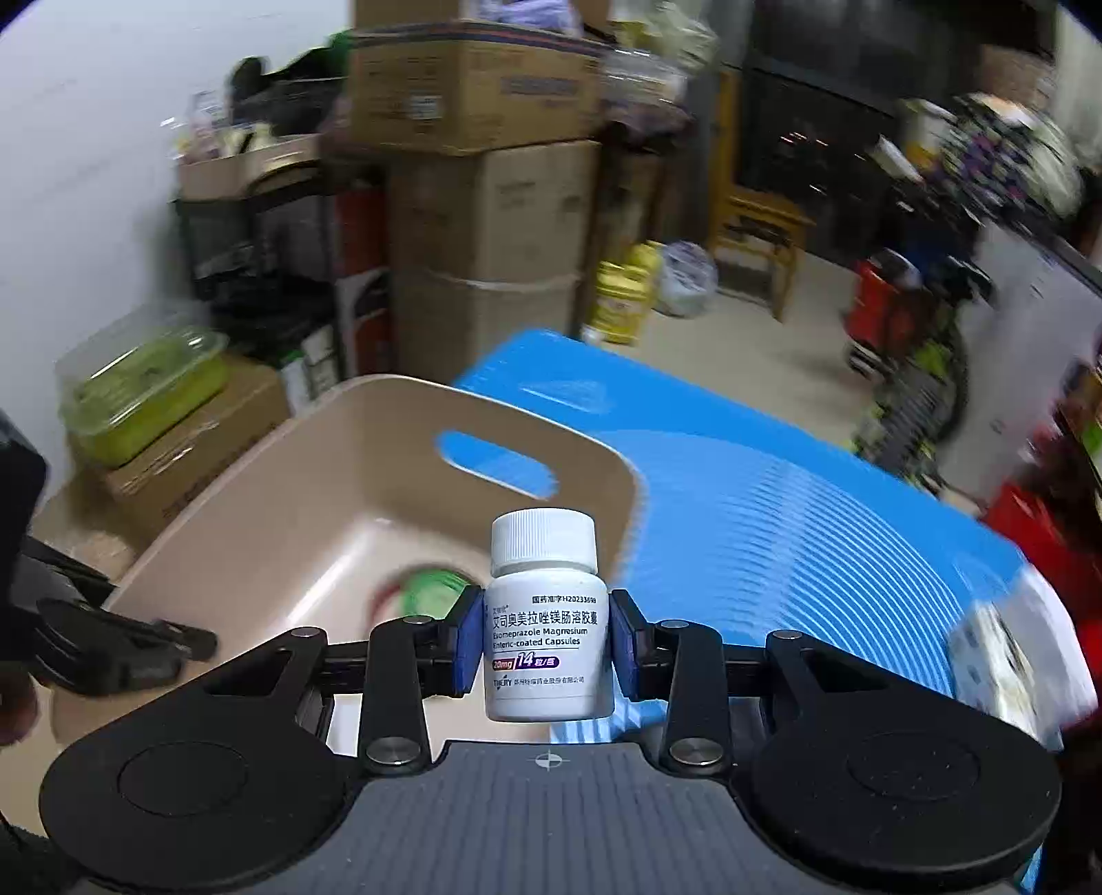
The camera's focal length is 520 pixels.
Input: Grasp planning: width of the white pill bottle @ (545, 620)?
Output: 3 centimetres wide.
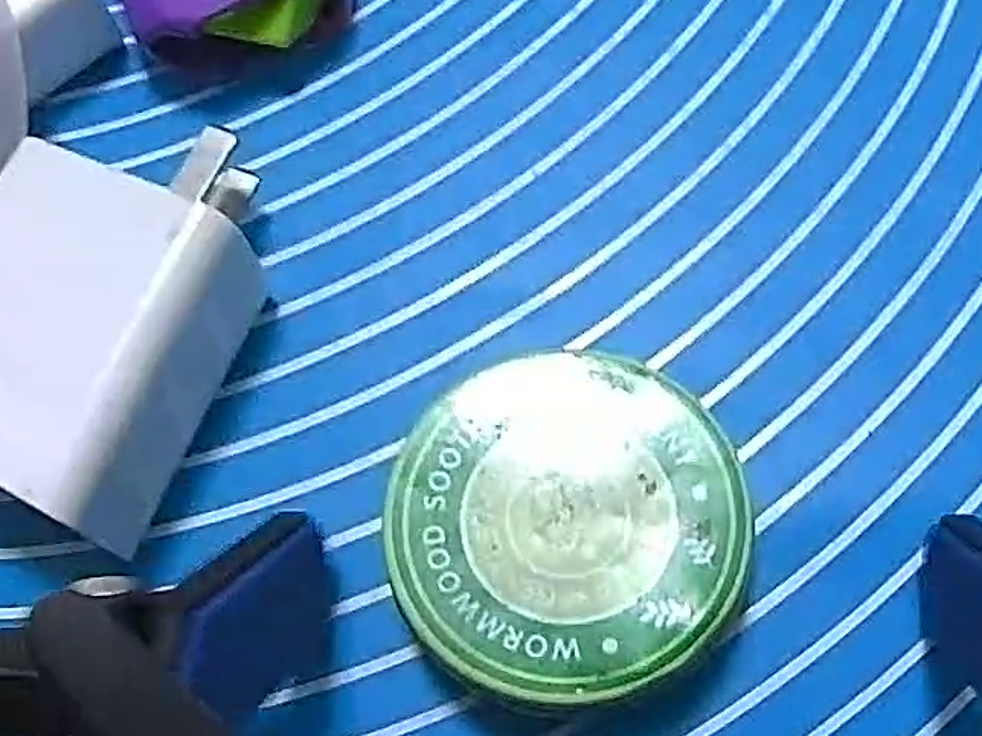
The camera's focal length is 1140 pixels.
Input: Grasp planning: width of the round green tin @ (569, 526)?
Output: 5 centimetres wide.
